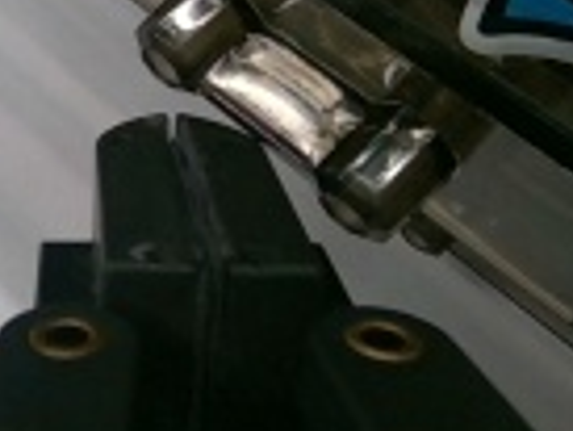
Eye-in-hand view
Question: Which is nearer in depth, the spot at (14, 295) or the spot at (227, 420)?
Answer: Should be the spot at (227, 420).

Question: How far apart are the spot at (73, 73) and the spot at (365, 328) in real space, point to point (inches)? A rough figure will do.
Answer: Around 5 in, point to point.

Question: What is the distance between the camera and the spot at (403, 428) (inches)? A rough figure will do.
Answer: Looks like 3 in.

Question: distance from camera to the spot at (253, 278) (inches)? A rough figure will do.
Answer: It's roughly 3 in from the lens.

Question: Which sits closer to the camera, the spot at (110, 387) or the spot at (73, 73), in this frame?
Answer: It looks like the spot at (110, 387) is nearer.

